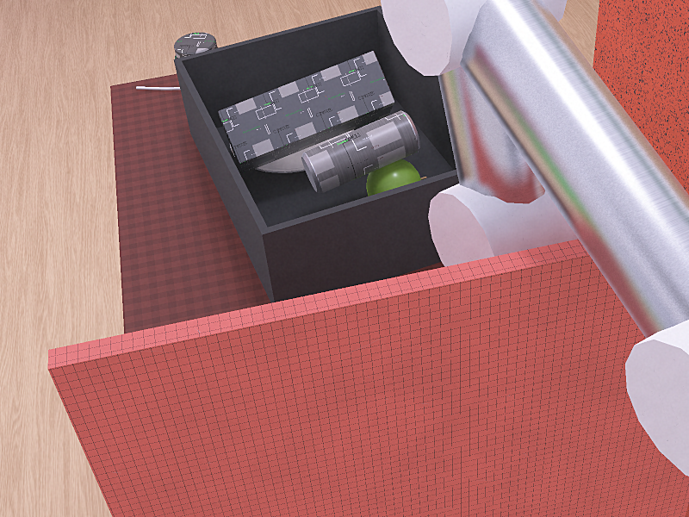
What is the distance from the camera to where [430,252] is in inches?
43.55

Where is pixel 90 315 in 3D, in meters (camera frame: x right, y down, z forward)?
(-0.654, 0.148, 2.475)

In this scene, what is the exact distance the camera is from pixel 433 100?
123.7cm

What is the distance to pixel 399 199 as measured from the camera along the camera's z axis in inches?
40.86

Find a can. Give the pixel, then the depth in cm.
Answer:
(361, 152), 110.8 cm

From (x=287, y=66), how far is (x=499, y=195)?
1.957 feet

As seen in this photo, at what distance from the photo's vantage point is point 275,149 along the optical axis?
3.844 feet

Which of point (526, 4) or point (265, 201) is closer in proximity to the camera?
point (526, 4)

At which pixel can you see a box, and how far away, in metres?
(307, 111), 1.177 metres

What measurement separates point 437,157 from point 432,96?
0.081 metres

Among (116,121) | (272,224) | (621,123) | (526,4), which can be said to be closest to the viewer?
(621,123)

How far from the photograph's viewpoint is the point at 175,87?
1452 mm

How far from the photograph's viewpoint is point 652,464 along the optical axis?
97.6cm

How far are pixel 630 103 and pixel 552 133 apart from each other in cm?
91.5

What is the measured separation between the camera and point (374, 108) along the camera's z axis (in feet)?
3.878

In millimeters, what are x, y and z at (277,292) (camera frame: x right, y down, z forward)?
(-73, 37, 1057)

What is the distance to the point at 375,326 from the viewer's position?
2.489 feet

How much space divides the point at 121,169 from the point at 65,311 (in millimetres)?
1281

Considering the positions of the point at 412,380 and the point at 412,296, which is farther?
the point at 412,380
